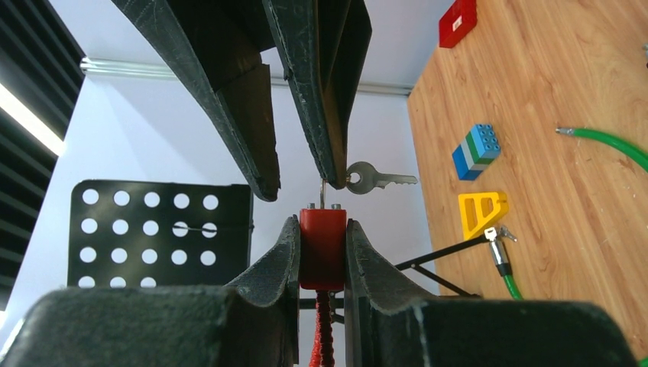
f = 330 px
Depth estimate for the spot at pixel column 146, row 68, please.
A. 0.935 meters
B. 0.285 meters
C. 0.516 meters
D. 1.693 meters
A
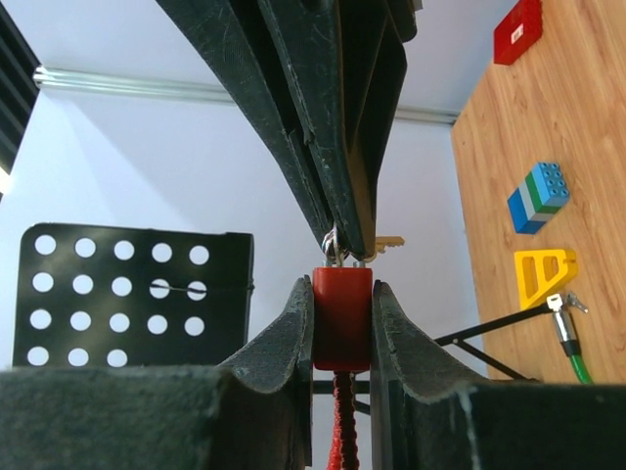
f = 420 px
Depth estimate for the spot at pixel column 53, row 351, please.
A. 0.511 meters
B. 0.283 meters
A
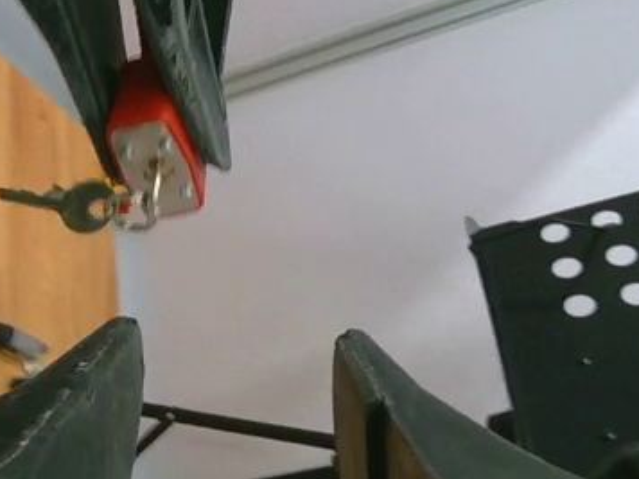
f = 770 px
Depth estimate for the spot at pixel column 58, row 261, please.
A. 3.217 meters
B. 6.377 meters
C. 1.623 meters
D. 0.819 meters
D
